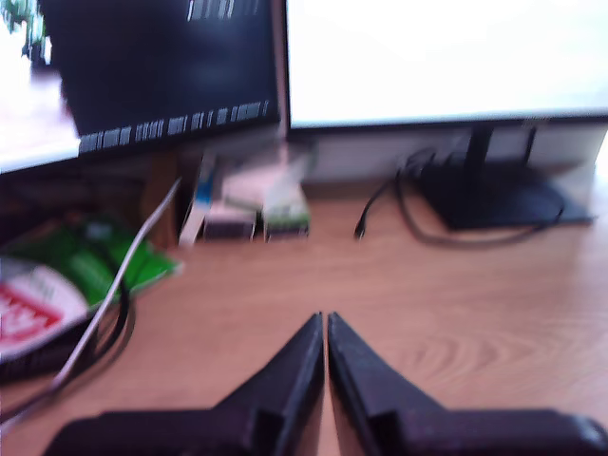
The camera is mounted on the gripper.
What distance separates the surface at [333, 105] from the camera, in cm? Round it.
45 centimetres
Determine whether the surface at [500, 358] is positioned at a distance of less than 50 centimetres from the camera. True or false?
True
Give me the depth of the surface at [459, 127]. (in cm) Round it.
48 centimetres
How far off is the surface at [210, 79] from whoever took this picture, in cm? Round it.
41 centimetres
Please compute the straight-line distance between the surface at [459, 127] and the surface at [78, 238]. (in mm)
429 millimetres
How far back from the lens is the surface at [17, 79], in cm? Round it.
32 centimetres
